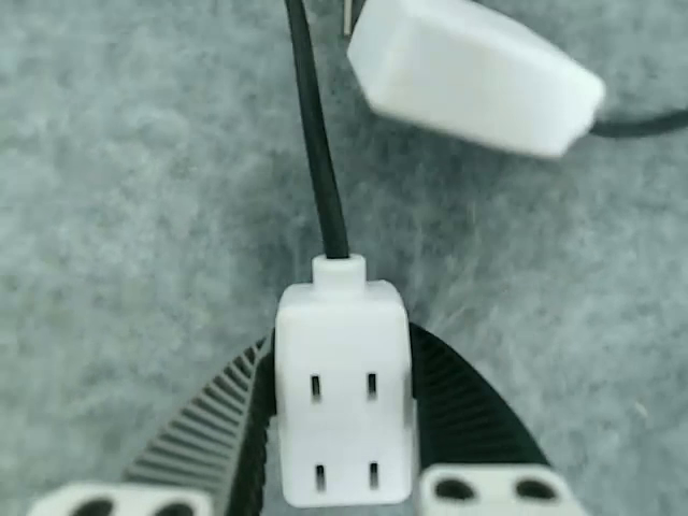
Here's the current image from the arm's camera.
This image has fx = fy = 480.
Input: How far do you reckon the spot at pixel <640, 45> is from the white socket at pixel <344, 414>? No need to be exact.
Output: ~5 inches
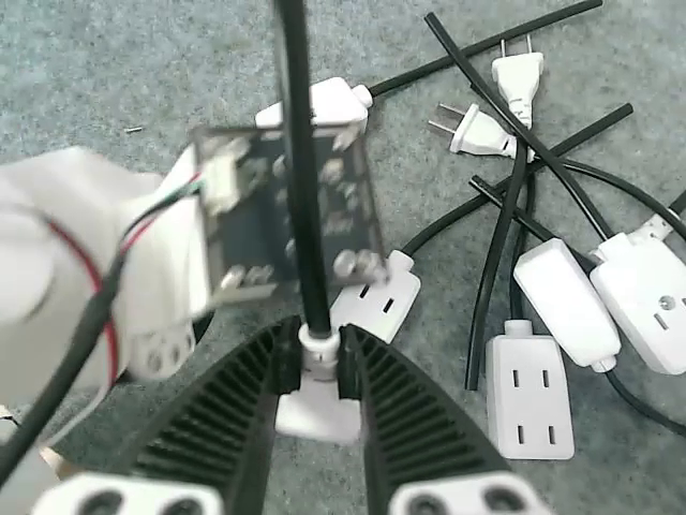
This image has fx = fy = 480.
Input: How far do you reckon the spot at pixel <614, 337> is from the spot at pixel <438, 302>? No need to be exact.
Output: ~3 inches
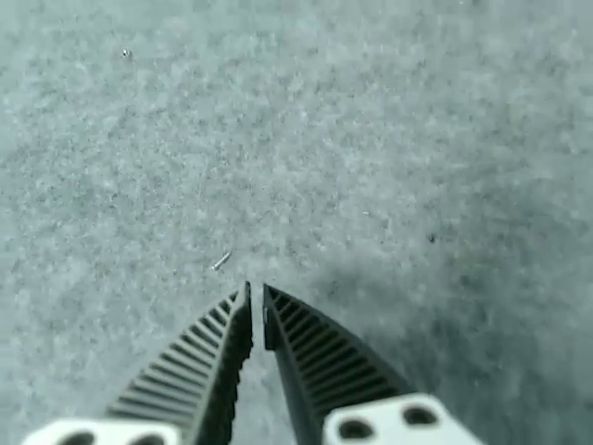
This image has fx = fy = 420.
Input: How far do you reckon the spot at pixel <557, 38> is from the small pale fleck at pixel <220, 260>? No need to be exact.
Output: ~7 inches
